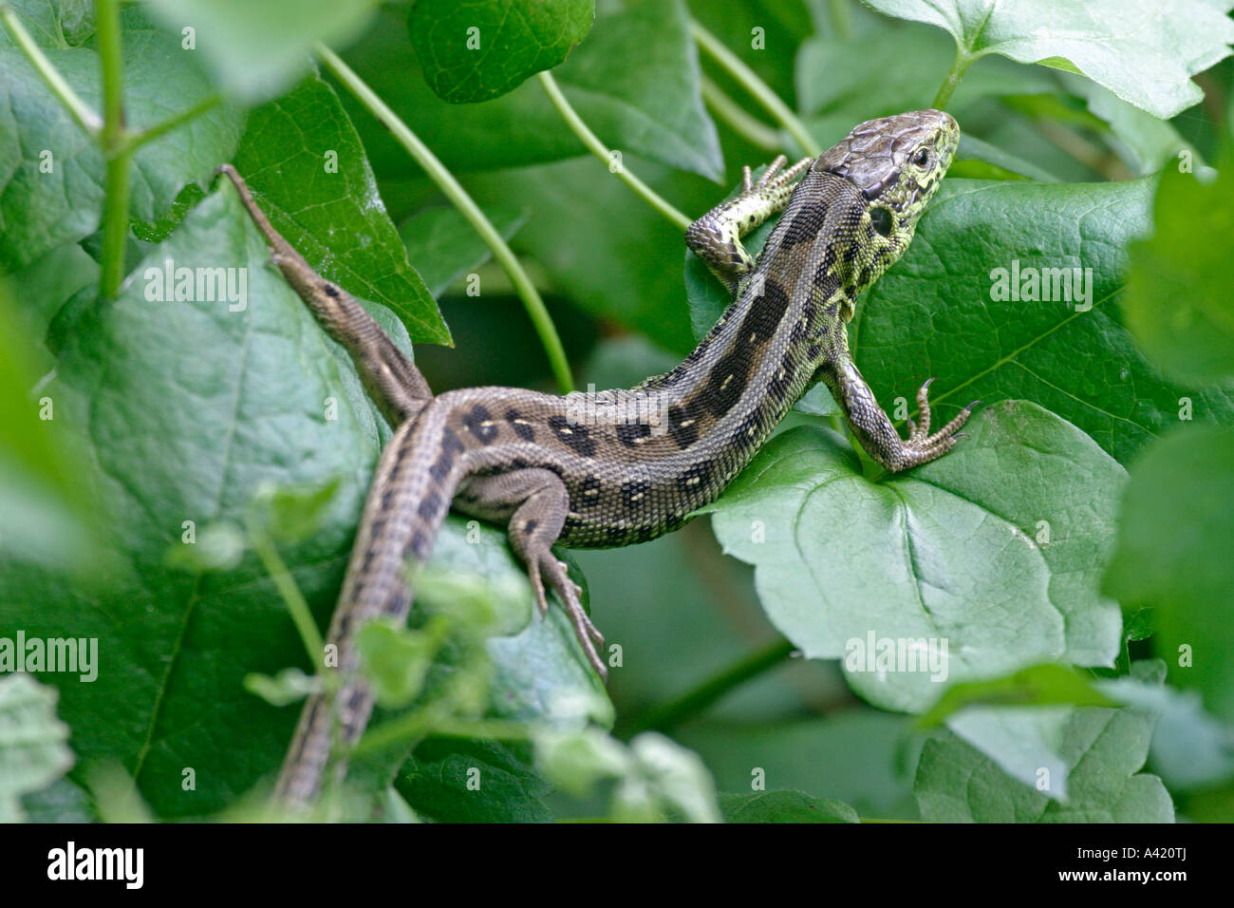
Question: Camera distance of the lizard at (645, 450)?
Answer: Around 7.5 inches

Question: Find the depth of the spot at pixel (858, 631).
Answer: Around 5.7 inches

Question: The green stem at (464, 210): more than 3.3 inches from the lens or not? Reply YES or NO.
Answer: YES

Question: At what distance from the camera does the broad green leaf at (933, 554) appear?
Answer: Around 6.3 inches

